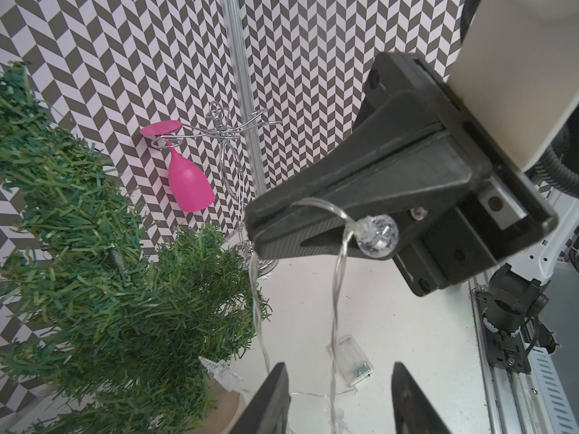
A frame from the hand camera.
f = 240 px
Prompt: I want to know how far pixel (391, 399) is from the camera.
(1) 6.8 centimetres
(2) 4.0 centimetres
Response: (1)

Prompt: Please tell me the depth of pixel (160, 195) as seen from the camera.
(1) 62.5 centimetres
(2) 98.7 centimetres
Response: (1)

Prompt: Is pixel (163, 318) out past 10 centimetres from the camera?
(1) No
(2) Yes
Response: (2)

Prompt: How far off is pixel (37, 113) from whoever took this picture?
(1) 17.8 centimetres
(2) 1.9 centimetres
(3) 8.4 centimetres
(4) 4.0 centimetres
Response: (1)

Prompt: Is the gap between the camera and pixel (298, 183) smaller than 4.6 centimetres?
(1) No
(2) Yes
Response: (1)

